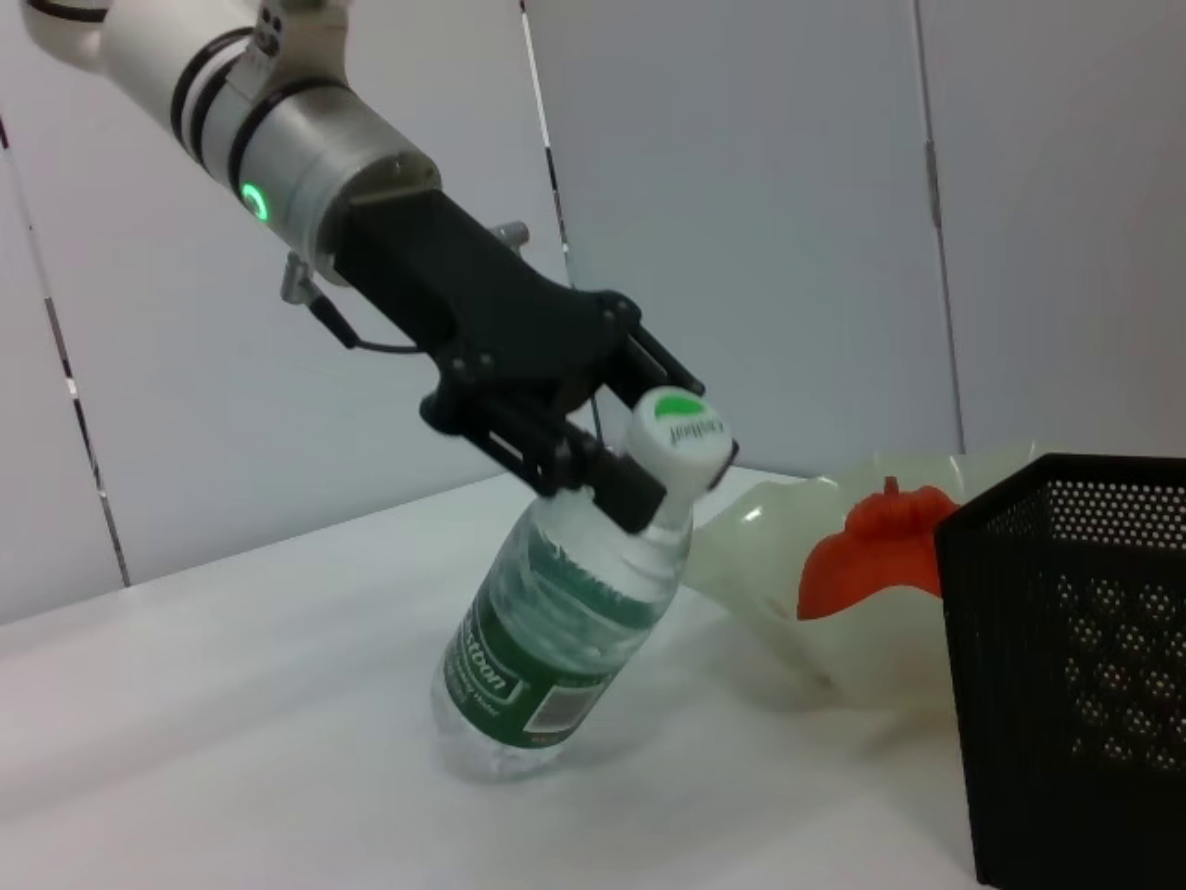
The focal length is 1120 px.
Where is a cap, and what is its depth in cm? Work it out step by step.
Position in the image: (677, 436)
Opposite edges: (639, 402), (716, 479)
Apparent size = sqrt((716 - 639)**2 + (479 - 402)**2) = 109 px
Physical size ~ 3.5 cm
Distance from the camera = focal length * physical size / apparent size = 1120 * 3.5 / 109 = 36.0 cm
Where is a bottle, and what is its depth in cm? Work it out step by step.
Position in the image: (575, 594)
Opposite edges: (509, 538), (649, 635)
Apparent size = sqrt((649 - 509)**2 + (635 - 538)**2) = 170 px
Physical size ~ 5.9 cm
Distance from the camera = focal length * physical size / apparent size = 1120 * 5.9 / 170 = 38.9 cm
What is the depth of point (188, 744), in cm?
52.7
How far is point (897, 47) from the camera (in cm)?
63.1
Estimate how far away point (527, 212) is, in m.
0.959
